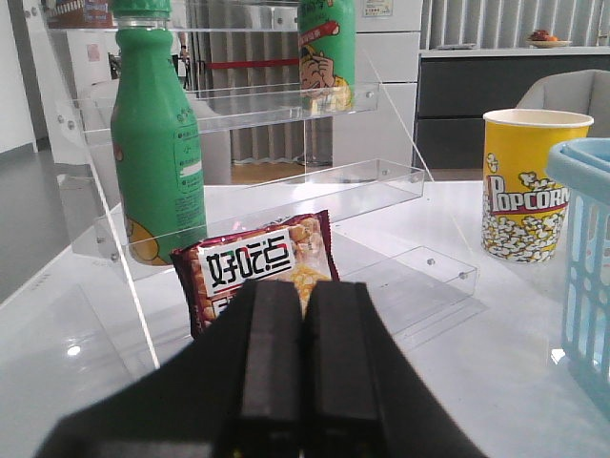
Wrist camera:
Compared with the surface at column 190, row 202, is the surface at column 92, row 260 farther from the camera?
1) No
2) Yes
2

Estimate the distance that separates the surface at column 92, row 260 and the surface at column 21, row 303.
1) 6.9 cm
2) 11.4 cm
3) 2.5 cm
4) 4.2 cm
2

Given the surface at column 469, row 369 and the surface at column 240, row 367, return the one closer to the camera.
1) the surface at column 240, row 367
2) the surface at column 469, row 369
1

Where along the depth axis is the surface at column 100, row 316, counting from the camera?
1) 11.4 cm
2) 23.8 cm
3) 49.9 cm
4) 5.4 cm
3

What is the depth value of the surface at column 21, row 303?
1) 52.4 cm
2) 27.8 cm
1

